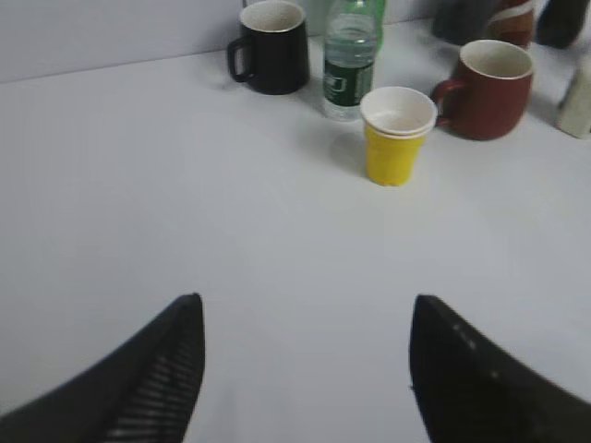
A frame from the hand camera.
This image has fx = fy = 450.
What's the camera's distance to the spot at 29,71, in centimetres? 61.5cm.
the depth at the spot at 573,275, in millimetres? 404mm.
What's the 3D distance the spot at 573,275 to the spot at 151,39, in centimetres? 57.7cm.
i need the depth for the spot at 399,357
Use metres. 0.355m.
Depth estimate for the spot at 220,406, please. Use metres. 0.331m.
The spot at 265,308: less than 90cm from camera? Yes.
